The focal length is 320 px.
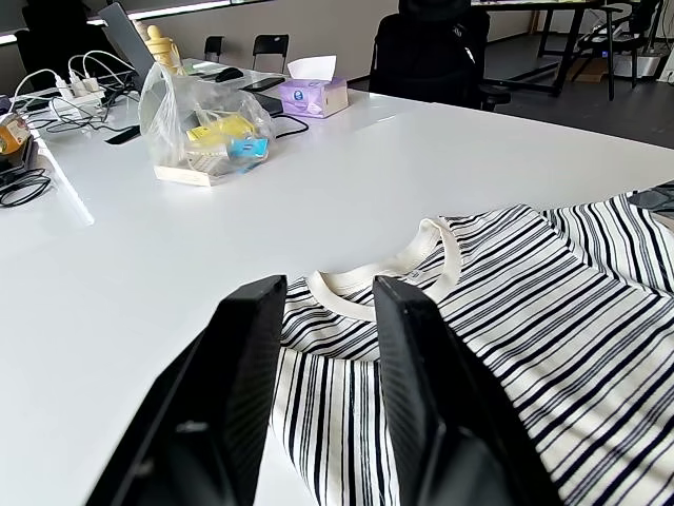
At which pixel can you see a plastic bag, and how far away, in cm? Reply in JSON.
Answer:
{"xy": [204, 128], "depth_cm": 48.8}

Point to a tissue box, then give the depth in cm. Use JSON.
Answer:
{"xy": [313, 94], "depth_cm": 67.3}

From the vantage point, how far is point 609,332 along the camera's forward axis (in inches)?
9.06

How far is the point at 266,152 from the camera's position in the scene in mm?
537

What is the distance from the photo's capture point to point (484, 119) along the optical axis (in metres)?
0.601

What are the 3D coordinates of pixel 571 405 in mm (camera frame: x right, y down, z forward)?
(142, 82, 195)

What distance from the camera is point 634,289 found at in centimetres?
25.8

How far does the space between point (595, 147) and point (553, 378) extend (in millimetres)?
435

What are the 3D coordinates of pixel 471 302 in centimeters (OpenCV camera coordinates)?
(11.0, 2.6, 26.4)

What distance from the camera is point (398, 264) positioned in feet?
1.011

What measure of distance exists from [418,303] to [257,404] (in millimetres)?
43

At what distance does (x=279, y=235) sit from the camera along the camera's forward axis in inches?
14.60

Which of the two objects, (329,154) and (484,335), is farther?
(329,154)

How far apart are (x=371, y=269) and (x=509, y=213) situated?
171mm

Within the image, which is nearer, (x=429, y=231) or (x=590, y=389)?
(x=590, y=389)

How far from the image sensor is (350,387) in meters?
0.214

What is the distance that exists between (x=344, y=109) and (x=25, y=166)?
0.650 metres

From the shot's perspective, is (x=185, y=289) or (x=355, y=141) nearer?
(x=185, y=289)

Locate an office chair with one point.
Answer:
(437,52)

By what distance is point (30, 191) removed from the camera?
0.535m
